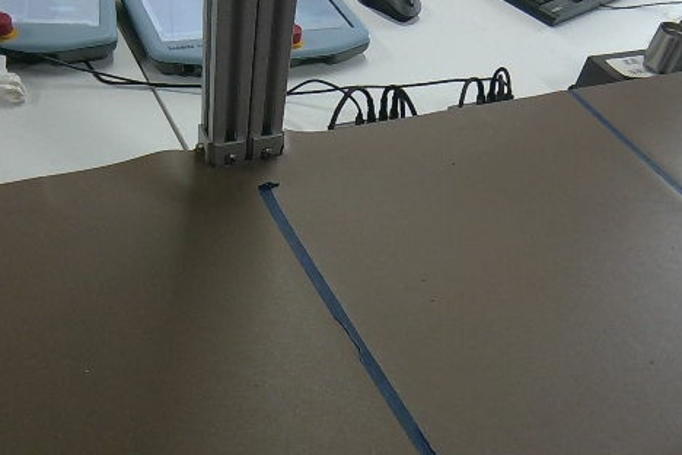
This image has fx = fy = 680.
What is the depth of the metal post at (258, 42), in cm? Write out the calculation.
Actual size: about 6.5 cm
Edge pixels: (203, 40), (290, 44)
Apparent size = sqrt((290 - 203)^2 + (44 - 40)^2) = 87 px
Distance = focal length * actual size / apparent size = 680 * 6.5 / 87 = 50.8 cm
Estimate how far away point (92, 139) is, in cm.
72.3
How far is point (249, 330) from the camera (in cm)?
46.2
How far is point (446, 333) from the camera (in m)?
0.493
